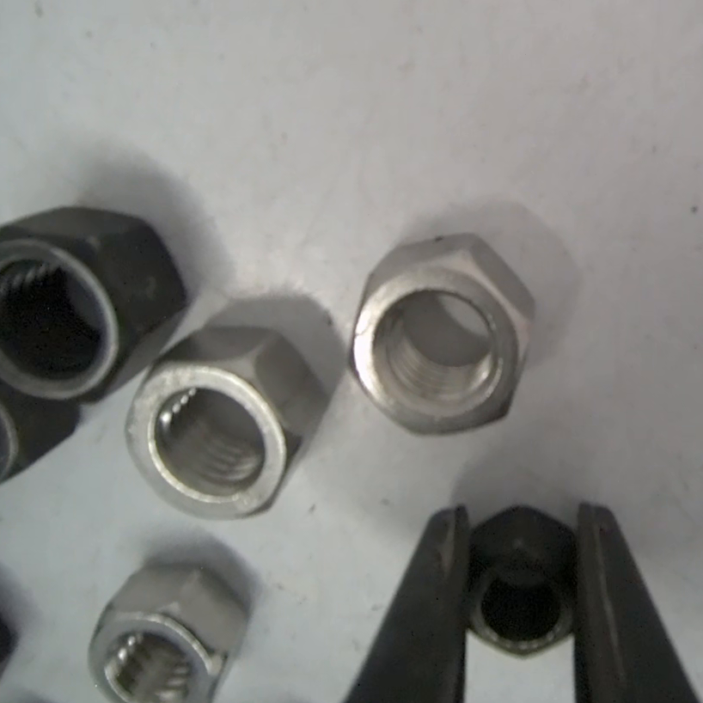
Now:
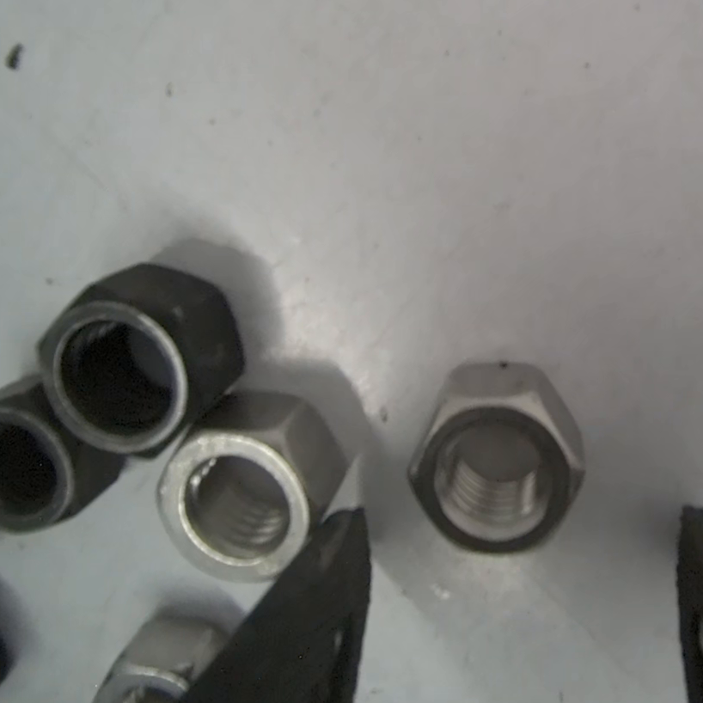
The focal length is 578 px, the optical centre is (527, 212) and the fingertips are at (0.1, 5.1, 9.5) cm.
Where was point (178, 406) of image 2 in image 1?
[110, 339]
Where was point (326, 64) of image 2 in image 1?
out of view
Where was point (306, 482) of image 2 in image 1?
[279, 411]
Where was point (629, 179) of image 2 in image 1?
[537, 8]
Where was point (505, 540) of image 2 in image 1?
[458, 415]
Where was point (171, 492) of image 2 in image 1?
[140, 431]
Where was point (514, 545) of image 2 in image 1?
[468, 421]
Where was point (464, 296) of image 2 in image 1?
[386, 173]
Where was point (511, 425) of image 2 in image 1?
[455, 296]
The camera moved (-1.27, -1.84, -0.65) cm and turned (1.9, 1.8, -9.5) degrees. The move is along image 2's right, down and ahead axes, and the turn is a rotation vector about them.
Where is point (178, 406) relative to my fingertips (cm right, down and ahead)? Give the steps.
Match in image 1: (110, 339)
Lens distortion: small
With the camera's turn undone = (110, 339) rotated by (-1.9, -1.8, 9.5) degrees = (62, 288)
Parallax in y = 288 - 406 = -118 px
Pixels from centre = 288 - 212 = 76 px
Depth = (focal length * move down - pixels from centre * move ahead) / parallax = (578 * (-1.84) - 76 * (-0.65)) / (-118) = (-1063.52 - (-49.4)) / (-118) = -1014.12 / (-118) = 8.6 cm
Right of the camera: about -5.2 cm
Down from the camera: about 2.7 cm
Offset = (right, down, depth) - fingertips = (-5.2, 2.7, 8.6) - (0.1, 5.1, 9.5) = (-5.3, -2.4, -0.9) cm
If I closed now, would that point be between the fingertips? no
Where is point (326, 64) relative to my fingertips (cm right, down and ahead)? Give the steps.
Match in image 1: out of view, so can't triangulate
Depth by eye: about 8.6 cm
Right of the camera: about -3.0 cm
Down from the camera: about -2.0 cm
Offset = (right, down, depth) - fingertips = (-3.0, -2.0, 8.6) - (0.1, 5.1, 9.5) = (-3.1, -7.1, -0.9) cm
If I closed now, would that point be between the fingertips? no
